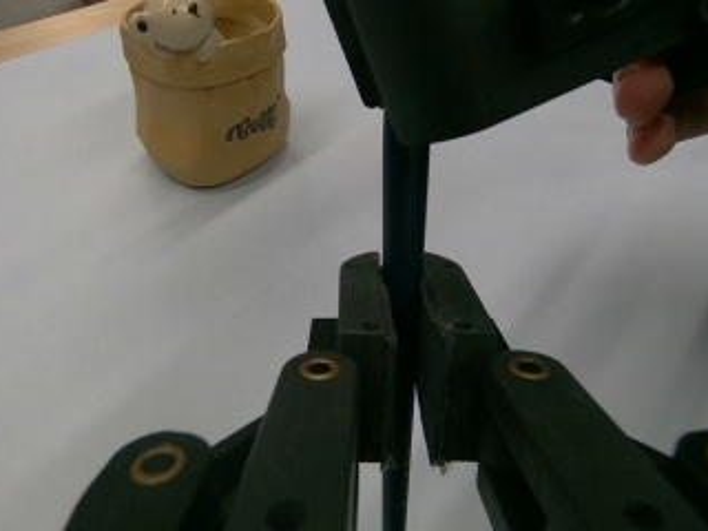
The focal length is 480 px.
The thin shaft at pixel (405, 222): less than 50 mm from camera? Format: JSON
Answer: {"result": false}
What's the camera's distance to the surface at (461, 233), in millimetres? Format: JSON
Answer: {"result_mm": 255}
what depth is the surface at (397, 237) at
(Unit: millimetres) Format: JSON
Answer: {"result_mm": 78}
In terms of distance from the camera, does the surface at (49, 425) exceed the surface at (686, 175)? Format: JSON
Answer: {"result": false}
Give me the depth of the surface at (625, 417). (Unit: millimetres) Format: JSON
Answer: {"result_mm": 194}
